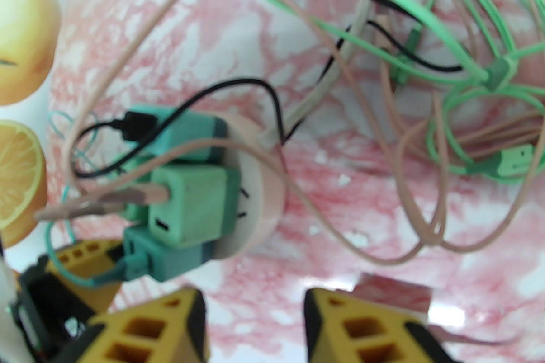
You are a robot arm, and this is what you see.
Q1. hmm, the teal plug at (167,263)... left of my hand or right?
A1. left

Q2. How far away along the pointing direction is the teal plug at (167,263) from the gripper fingertips in centimeters?
A2. 5.2 centimetres

